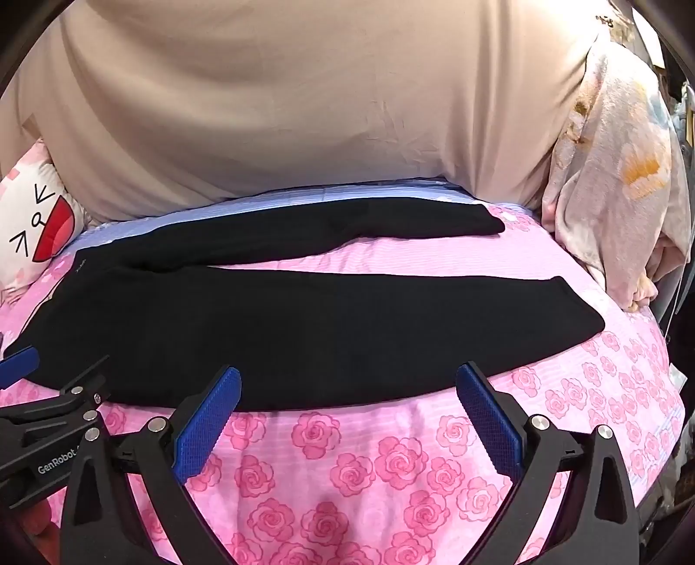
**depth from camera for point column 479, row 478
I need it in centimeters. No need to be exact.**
14 cm

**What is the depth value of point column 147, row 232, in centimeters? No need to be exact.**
41 cm

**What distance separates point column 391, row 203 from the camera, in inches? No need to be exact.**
18 in

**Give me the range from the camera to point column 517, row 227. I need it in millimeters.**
460 mm

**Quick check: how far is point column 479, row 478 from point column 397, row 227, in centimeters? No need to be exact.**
35 cm

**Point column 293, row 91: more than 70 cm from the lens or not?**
no

